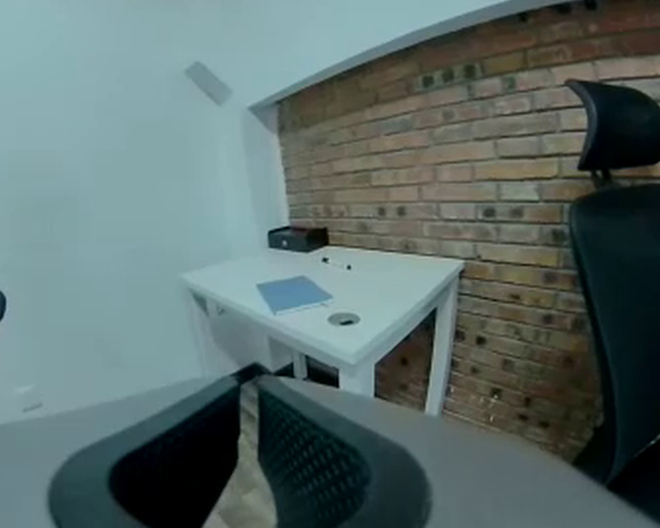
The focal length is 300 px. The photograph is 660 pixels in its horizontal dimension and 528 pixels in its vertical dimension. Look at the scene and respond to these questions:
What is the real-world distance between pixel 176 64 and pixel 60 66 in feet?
1.685

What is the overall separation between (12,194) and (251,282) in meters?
0.929

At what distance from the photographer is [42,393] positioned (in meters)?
0.792

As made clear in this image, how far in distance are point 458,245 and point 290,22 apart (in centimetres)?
98.1

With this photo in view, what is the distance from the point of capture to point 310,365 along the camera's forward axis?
1.613 meters

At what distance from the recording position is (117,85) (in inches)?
34.25

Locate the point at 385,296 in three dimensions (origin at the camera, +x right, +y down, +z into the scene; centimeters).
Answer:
(13.5, 7.9, 74.7)

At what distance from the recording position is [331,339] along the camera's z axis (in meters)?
0.566

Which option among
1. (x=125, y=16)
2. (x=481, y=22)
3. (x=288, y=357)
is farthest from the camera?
(x=288, y=357)

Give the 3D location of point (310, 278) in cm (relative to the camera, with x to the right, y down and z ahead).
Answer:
(-5.8, 4.5, 90.5)

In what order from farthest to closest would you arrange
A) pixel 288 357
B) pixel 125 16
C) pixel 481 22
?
pixel 288 357 → pixel 125 16 → pixel 481 22

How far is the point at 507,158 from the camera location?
0.796 metres

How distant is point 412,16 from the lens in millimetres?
680

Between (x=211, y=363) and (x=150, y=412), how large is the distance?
1242 mm

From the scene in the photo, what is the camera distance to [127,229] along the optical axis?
3.276ft

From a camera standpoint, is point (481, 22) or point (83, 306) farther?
point (83, 306)

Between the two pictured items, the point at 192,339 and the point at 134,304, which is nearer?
the point at 134,304

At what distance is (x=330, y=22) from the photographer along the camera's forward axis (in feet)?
2.702

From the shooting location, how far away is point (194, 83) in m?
1.128

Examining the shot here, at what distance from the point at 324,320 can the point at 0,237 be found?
1.127 m

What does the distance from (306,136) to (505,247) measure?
2.857 ft

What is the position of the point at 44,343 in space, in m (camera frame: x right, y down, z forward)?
(-1.055, 0.340, 0.792)
